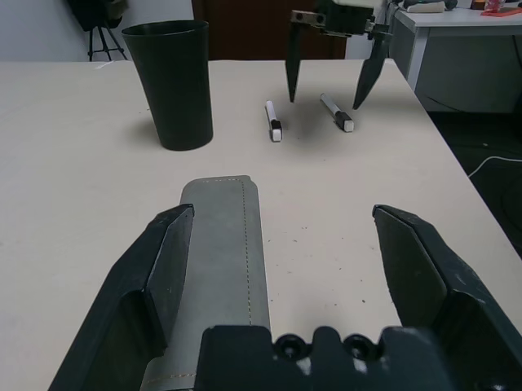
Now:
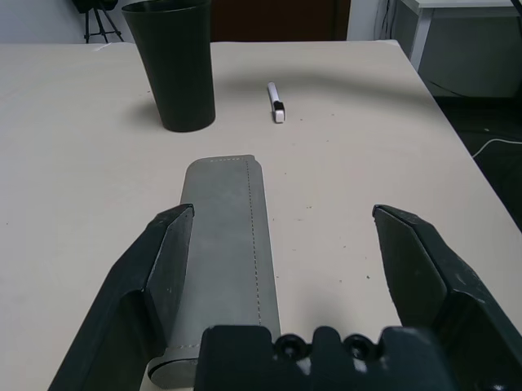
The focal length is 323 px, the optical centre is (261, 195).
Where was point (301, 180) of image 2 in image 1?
[297, 200]
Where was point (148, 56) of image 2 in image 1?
[147, 77]
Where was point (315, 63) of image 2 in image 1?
[312, 82]
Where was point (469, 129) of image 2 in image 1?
[467, 145]
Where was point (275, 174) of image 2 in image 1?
[271, 194]
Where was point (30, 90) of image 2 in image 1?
[31, 107]
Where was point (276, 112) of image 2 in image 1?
[274, 131]
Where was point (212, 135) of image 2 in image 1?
[209, 154]
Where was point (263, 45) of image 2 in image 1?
[262, 63]
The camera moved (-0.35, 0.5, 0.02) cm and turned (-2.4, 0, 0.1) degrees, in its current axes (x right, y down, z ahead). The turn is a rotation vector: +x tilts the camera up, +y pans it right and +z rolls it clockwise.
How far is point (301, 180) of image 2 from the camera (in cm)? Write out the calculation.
Same point in image 1: (297, 200)
Lens distortion: small
Without the rotation = (297, 200) rotated by (2.4, 0, -0.1) degrees = (297, 186)
Shift in y = 186 - 180 = 6 px, too small to triangulate
Depth by eye ≈ 26.1 cm
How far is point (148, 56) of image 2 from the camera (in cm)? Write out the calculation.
Same point in image 1: (147, 77)
Lens distortion: small
Without the rotation = (147, 77) rotated by (2.4, 0, -0.1) degrees = (145, 62)
Shift in y = 62 - 56 = 6 px, too small to triangulate
Depth by eye ≈ 29.1 cm
